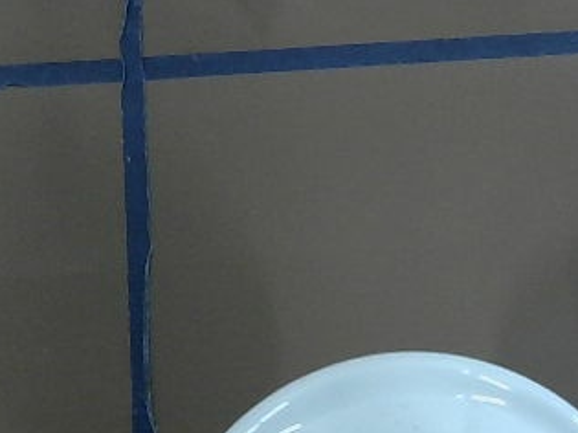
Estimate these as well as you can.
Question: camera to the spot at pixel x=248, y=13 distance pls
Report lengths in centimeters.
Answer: 35.4 cm.

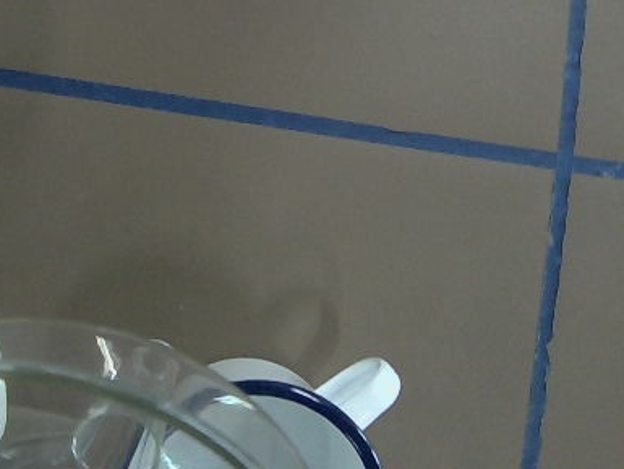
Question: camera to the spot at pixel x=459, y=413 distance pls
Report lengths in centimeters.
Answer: 42.1 cm.

